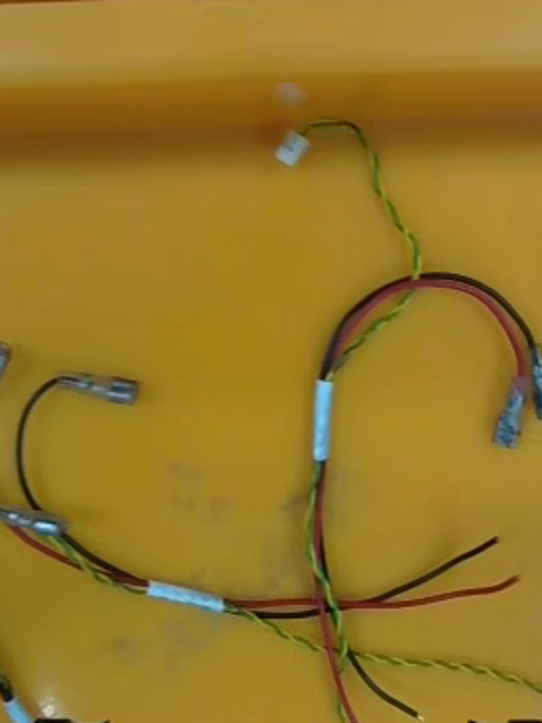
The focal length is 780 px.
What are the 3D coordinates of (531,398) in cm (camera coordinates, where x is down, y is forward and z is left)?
(1.1, 22.8, -7.7)

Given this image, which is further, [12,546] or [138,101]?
[12,546]

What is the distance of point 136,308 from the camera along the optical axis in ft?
0.723

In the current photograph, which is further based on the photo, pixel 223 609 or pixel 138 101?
pixel 223 609

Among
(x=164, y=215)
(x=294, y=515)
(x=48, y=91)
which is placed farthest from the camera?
(x=294, y=515)

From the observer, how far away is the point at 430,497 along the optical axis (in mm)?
235

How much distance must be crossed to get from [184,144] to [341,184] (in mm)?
44

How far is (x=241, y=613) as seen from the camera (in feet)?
0.791

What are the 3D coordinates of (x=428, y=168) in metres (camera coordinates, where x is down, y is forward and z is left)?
(-0.053, 0.213, -0.043)

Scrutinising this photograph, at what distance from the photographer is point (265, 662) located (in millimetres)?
247

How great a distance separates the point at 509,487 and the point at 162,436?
10.6cm

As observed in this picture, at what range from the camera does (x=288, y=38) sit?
0.476 feet

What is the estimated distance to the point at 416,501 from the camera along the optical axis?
0.772ft

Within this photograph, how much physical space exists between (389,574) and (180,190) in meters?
0.132

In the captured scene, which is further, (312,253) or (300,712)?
(300,712)

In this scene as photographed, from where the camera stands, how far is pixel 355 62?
0.147m

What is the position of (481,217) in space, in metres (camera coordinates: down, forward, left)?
(-0.040, 0.216, -0.059)

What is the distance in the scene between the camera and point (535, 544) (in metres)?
0.239

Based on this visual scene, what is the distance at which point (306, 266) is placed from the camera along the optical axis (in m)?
0.218

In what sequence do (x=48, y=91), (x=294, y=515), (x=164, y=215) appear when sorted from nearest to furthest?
(x=48, y=91) < (x=164, y=215) < (x=294, y=515)

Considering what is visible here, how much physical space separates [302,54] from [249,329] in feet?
0.300

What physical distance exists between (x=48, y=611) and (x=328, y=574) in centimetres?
8.7
